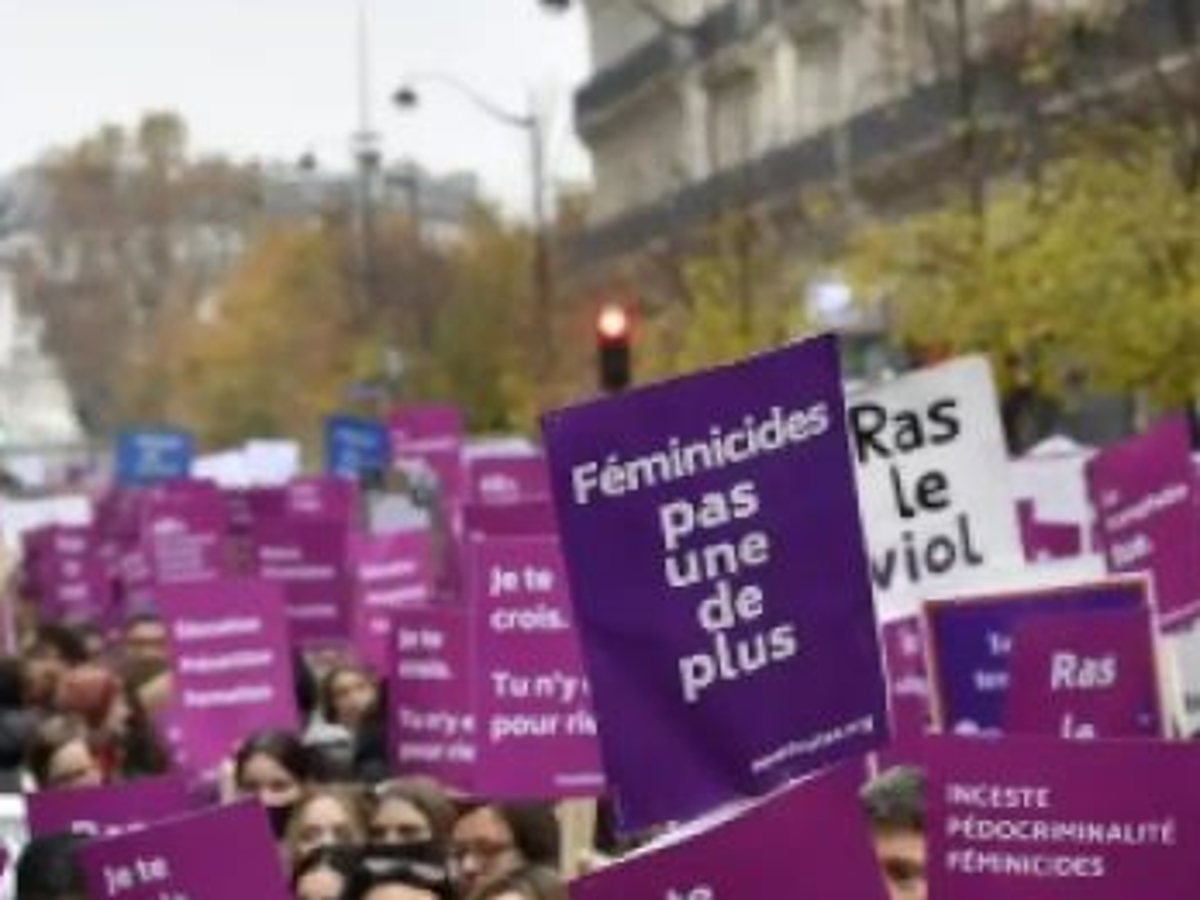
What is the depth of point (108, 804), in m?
14.05
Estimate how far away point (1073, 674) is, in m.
15.17
